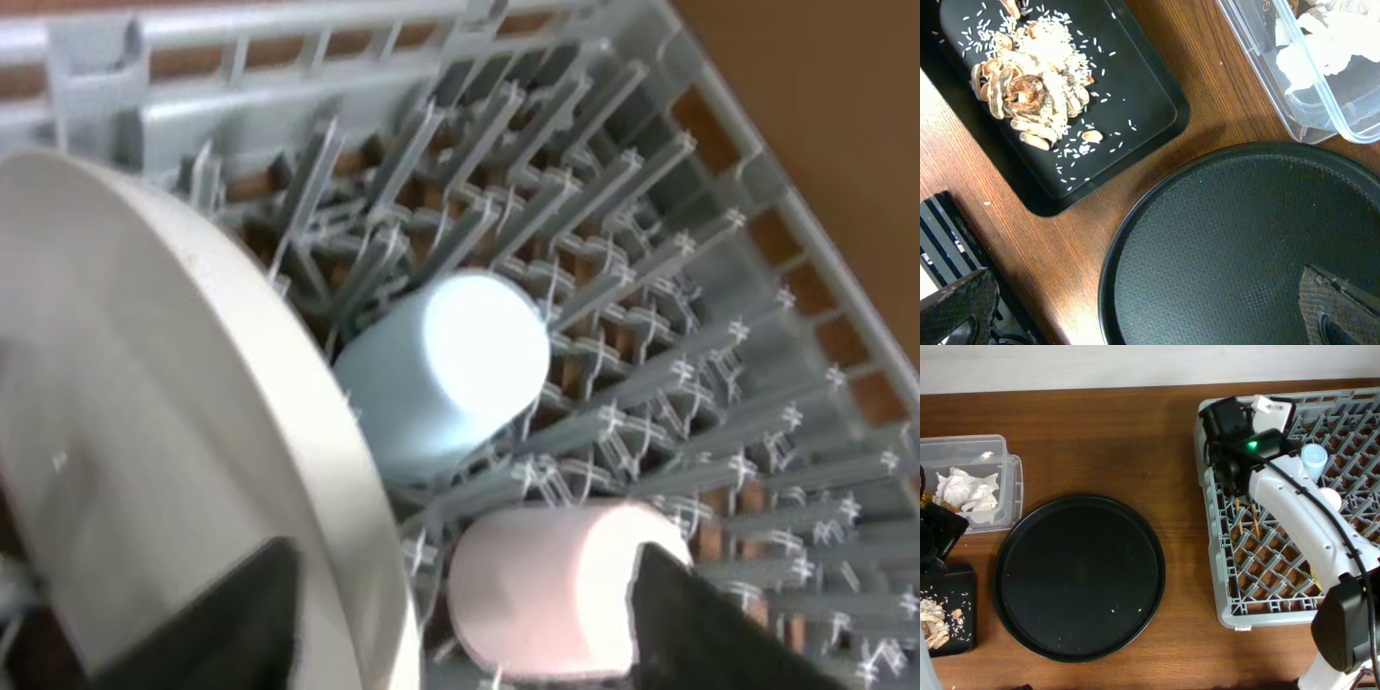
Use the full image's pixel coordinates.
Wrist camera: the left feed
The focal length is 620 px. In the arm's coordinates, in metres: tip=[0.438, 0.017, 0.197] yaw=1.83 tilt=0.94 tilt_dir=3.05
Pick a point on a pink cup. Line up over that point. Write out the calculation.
Pink cup: at (552, 573)
Where the gripper would land: (261, 606)
Offset right in the picture ~ 0.089 m
Offset up in the picture ~ 0.011 m
Picture right, in the arm's axes = (cos(yaw), sin(yaw)) = (cos(1.83), sin(1.83)) = (-0.256, 0.967)
Picture up, in the arm's axes = (-sin(yaw), cos(yaw)) = (-0.967, -0.256)
Move = offset right * picture right + offset up * picture up = 0.089 * (-0.256, 0.967) + 0.011 * (-0.967, -0.256) = (-0.033, 0.083) m
Goal = tip + move = (0.438, 0.017) + (-0.033, 0.083) = (0.405, 0.100) m
Length of the move = sqrt((-0.033)**2 + 0.083**2) = 0.089 m
Lined up before moving (within 0.02 m)? 0.089 >= 0.02, so no
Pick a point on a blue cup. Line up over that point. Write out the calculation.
Blue cup: at (435, 365)
Where the gripper would land: (261, 606)
Offset right in the picture ~ 0.035 m
Offset up in the picture ~ 0.078 m
Picture right, in the arm's axes = (cos(yaw), sin(yaw)) = (cos(1.83), sin(1.83)) = (-0.256, 0.967)
Picture up, in the arm's axes = (-sin(yaw), cos(yaw)) = (-0.967, -0.256)
Move = offset right * picture right + offset up * picture up = 0.035 * (-0.256, 0.967) + 0.078 * (-0.967, -0.256) = (-0.084, 0.014) m
Goal = tip + move = (0.438, 0.017) + (-0.084, 0.014) = (0.354, 0.031) m
Length of the move = sqrt((-0.084)**2 + 0.014**2) = 0.085 m
Lined up before moving (within 0.02 m)? 0.085 >= 0.02, so no
